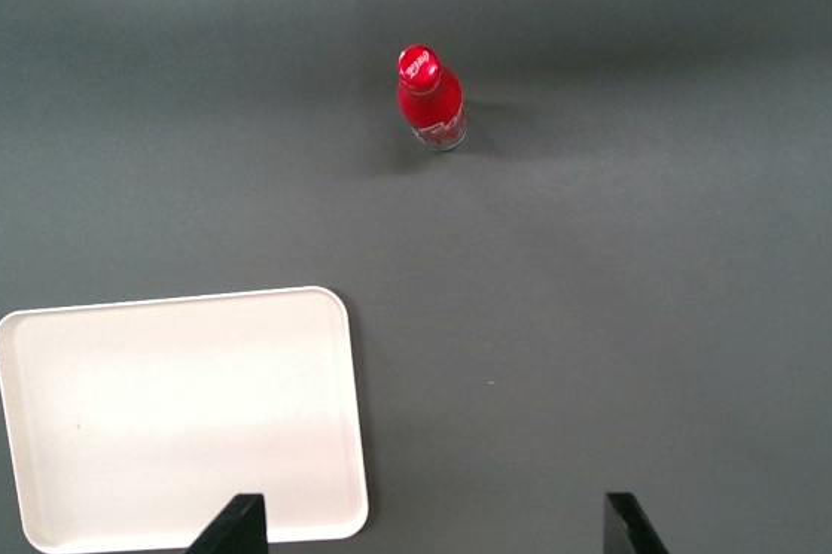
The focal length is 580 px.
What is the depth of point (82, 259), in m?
0.587
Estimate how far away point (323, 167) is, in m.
0.574
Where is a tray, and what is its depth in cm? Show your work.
Pixel: (152, 410)
Edges: (9, 438), (356, 409)
Size in pixels = sqrt((356 - 9)^2 + (438 - 409)^2) = 348 px
Actual size ≈ 37.0 cm
Distance = focal length * actual size / size in pixels = 580 * 37.0 / 348 = 61.7 cm
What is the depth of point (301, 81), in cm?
56.7
